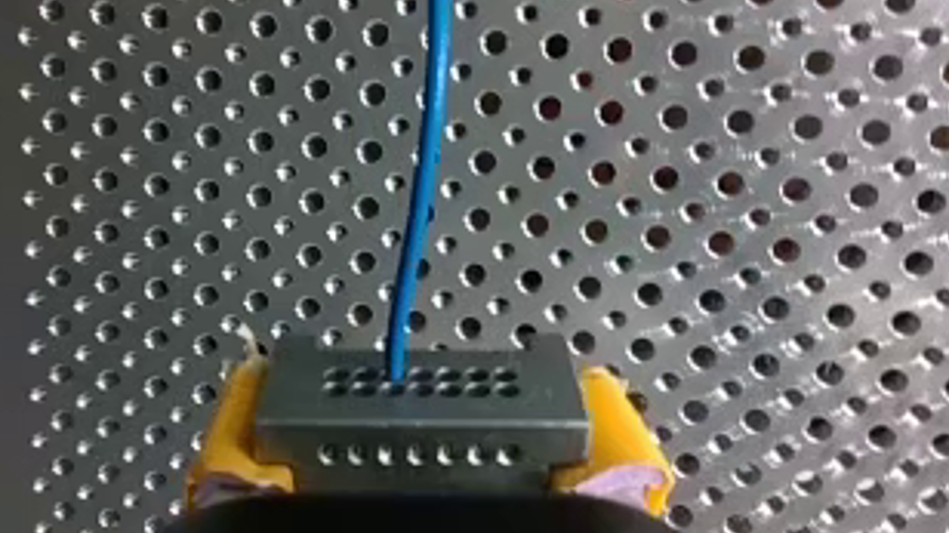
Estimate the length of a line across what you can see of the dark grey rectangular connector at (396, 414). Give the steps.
Physical span ≈ 4.3 cm
Edges: (257, 414), (583, 414)
Span in pixels = 583 - 257 = 326 px
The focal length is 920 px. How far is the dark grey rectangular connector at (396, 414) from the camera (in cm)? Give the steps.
Distance from the camera = focal length · physical span / span in pixels = 920 · 4.3 / 326 = 12.1 cm
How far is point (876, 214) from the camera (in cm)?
29.6
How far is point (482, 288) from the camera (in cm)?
32.7
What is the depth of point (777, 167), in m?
0.298
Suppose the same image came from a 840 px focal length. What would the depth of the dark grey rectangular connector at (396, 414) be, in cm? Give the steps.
Distance from the camera = focal length · physical span / span in pixels = 840 · 4.3 / 326 = 11.1 cm
